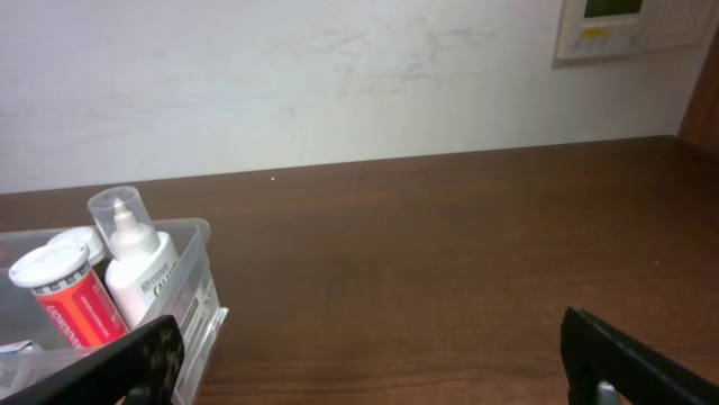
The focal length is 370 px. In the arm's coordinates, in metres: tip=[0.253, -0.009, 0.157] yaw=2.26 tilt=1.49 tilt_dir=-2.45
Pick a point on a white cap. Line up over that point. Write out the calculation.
White cap: pixel (56, 259)
Spot straight below the gripper: below the image
Error right in the image ≈ -0.166 m
Error up in the image ≈ 0.090 m
Image right, in the arm's axes = (cos(yaw), sin(yaw)) = (cos(2.26), sin(2.26)) = (-0.636, 0.772)
Image up, in the arm's axes = (-sin(yaw), cos(yaw)) = (-0.772, -0.636)
Move = error right * image right + error up * image up = -0.166 * (-0.636, 0.772) + 0.090 * (-0.772, -0.636) = (0.036, -0.185) m
New position = tip + move = (0.253, -0.009) + (0.036, -0.185) = (0.289, -0.194) m
Length of the move = sqrt(0.036^2 + (-0.185)^2) = 0.188 m
Already lined up (within 0.02 m)? 0.188 >= 0.02, so no
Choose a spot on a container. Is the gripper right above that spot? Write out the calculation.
Container: pixel (28, 325)
Spot straight below the gripper: below the image
Error right in the image ≈ -0.323 m
Error up in the image ≈ 0.173 m
Image right, in the arm's axes = (cos(yaw), sin(yaw)) = (cos(2.26), sin(2.26)) = (-0.636, 0.772)
Image up, in the arm's axes = (-sin(yaw), cos(yaw)) = (-0.772, -0.636)
Move = error right * image right + error up * image up = -0.323 * (-0.636, 0.772) + 0.173 * (-0.772, -0.636) = (0.072, -0.359) m
New position = tip + move = (0.253, -0.009) + (0.072, -0.359) = (0.325, -0.368) m
Length of the move = sqrt(0.072^2 + (-0.359)^2) = 0.366 m
Lined up (within 0.02 m)? 0.366 >= 0.02, so no
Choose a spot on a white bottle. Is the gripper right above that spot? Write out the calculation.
White bottle: pixel (140, 269)
Spot straight below the gripper: below the image
Error right in the image ≈ -0.151 m
Error up in the image ≈ 0.125 m
Image right, in the arm's axes = (cos(yaw), sin(yaw)) = (cos(2.26), sin(2.26)) = (-0.636, 0.772)
Image up, in the arm's axes = (-sin(yaw), cos(yaw)) = (-0.772, -0.636)
Move = error right * image right + error up * image up = -0.151 * (-0.636, 0.772) + 0.125 * (-0.772, -0.636) = (0.000, -0.196) m
New position = tip + move = (0.253, -0.009) + (0.000, -0.196) = (0.253, -0.205) m
Length of the move = sqrt(0.000^2 + (-0.196)^2) = 0.196 m
Lined up (within 0.02 m)? 0.196 >= 0.02, so no
